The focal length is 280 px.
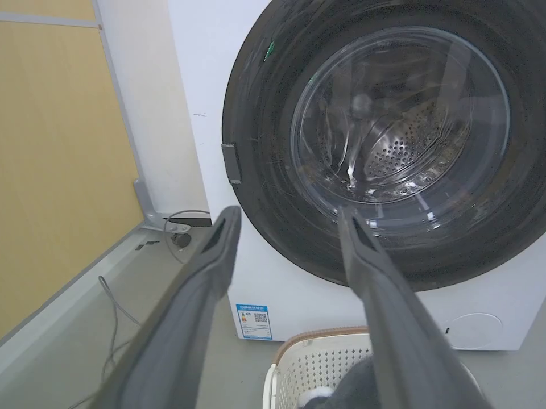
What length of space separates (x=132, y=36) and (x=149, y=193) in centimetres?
57.5

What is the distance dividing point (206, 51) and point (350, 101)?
0.217m

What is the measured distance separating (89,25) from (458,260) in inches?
45.45

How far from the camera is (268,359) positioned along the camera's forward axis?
63.8cm

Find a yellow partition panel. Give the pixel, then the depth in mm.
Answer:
(19,171), 714 mm

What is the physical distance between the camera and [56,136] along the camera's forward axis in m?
0.795

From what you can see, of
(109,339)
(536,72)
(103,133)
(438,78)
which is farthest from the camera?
(103,133)

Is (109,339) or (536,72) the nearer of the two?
(536,72)

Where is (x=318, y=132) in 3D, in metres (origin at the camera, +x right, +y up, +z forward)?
(0.072, 0.114, 0.435)

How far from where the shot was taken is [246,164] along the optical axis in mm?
420

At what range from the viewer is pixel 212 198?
487 millimetres

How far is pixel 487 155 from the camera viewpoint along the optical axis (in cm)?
38.0

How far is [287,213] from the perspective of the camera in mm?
453

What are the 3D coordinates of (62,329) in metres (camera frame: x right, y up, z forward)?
(-0.591, -0.354, 0.809)

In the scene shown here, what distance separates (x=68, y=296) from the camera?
869 millimetres

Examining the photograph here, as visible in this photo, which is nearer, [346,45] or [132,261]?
[346,45]

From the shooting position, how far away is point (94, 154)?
92.1 cm

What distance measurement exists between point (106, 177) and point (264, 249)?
0.732 meters
